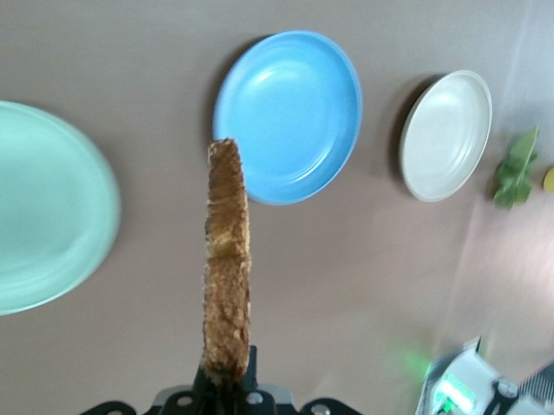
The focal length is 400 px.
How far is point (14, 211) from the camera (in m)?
0.371
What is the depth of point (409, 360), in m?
0.845
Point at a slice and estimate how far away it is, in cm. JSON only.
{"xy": [229, 266], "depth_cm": 12.5}
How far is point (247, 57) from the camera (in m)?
0.424
